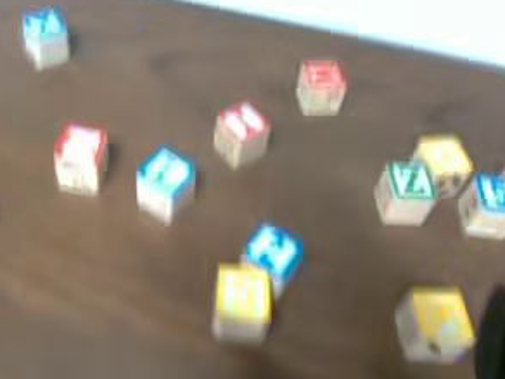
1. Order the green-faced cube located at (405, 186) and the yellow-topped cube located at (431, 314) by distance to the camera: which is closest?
The yellow-topped cube.
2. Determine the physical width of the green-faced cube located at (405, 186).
4.0 centimeters.
